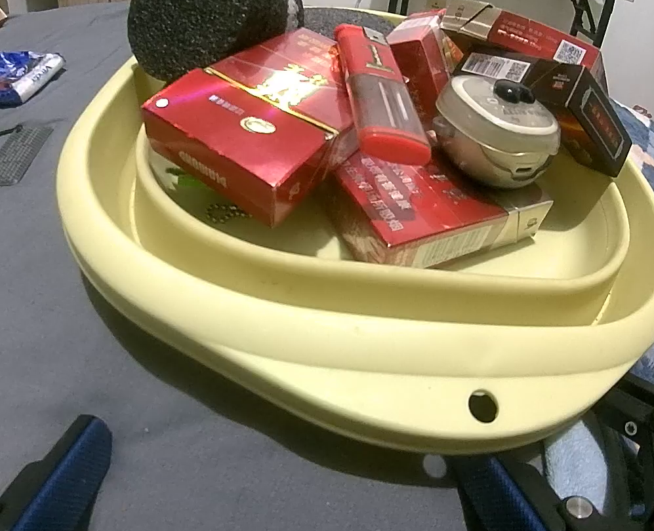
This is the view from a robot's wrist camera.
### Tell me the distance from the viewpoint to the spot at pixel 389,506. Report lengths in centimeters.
Close to 8.5 centimeters.

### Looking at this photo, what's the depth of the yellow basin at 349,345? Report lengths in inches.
Around 2.9 inches.

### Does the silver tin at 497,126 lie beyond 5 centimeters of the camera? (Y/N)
Y.

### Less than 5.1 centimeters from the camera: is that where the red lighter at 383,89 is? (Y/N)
N.

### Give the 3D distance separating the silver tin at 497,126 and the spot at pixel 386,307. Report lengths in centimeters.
Just about 7.2 centimeters.

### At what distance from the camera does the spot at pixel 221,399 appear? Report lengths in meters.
Close to 0.095 meters.

